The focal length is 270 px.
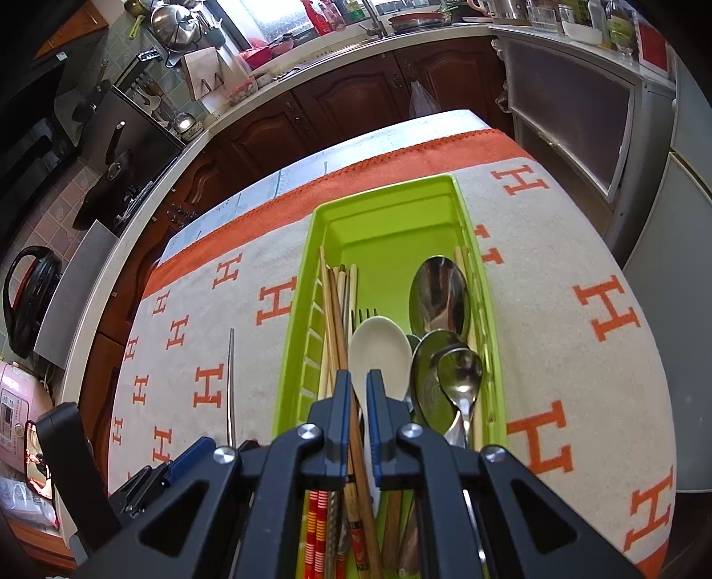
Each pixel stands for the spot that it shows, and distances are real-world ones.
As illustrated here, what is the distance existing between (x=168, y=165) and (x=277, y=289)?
841 mm

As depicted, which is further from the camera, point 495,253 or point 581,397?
point 495,253

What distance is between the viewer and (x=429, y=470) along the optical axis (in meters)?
0.061

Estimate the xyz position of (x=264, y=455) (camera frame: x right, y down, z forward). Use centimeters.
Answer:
(-2.8, 4.6, 7.2)

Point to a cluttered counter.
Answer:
(311, 48)

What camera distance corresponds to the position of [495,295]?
0.171 m

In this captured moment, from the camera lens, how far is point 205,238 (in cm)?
39.6

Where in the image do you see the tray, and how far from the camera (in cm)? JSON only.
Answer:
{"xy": [293, 338], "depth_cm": 16.2}

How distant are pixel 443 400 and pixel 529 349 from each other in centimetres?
6.5

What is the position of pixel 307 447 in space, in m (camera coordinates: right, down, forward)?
(-0.015, 0.042, 0.072)

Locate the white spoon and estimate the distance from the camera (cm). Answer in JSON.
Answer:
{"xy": [378, 351], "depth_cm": 15.9}

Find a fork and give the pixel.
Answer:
(365, 314)

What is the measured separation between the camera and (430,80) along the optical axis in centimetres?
65.6

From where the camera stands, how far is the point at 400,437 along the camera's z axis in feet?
0.250

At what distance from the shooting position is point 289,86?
666 mm

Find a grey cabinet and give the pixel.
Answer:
(574, 120)

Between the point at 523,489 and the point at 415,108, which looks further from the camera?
the point at 415,108

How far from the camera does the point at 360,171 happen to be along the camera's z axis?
0.310m

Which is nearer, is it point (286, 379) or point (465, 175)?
point (286, 379)

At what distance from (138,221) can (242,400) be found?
592 millimetres

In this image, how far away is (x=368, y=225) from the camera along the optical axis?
22.6 cm

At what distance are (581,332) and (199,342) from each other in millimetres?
356

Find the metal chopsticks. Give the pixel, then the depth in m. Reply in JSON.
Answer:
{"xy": [230, 387], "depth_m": 0.222}
